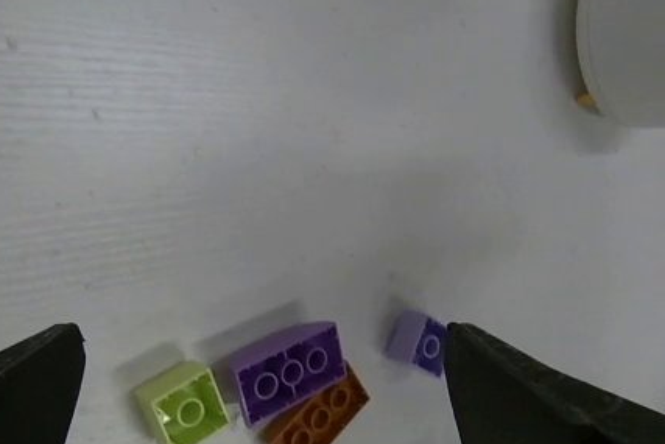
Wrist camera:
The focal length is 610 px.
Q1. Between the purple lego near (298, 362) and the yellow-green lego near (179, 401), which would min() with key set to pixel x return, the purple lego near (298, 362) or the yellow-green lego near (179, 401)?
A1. The yellow-green lego.

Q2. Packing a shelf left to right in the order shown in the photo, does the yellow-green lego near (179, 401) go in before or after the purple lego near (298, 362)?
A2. Before.

